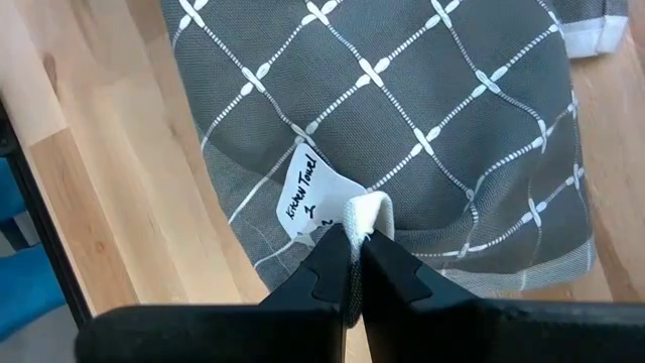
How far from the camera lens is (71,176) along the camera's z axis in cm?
25.4

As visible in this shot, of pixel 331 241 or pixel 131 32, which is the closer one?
pixel 331 241

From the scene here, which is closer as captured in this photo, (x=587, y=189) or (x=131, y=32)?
(x=587, y=189)

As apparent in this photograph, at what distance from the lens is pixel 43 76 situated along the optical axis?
0.815 ft

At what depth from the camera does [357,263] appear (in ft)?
0.295

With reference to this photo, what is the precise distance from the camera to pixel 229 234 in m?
0.225

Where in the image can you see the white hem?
(368, 214)

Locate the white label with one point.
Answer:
(306, 192)

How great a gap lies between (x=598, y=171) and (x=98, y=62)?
1.069 ft

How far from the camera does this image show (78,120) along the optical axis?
246 millimetres

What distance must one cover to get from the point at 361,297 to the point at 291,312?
6.0 centimetres

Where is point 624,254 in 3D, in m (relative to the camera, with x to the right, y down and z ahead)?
(0.160, 0.038, 0.171)

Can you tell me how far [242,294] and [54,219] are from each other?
6.84 inches

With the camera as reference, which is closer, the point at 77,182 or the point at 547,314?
the point at 547,314

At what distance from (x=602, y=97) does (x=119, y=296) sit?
34.6cm

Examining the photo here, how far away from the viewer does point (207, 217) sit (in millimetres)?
228

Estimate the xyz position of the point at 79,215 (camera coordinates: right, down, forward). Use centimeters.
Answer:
(-19.4, 2.6, 25.7)

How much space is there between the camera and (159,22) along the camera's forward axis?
0.219m

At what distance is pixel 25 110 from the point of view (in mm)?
257
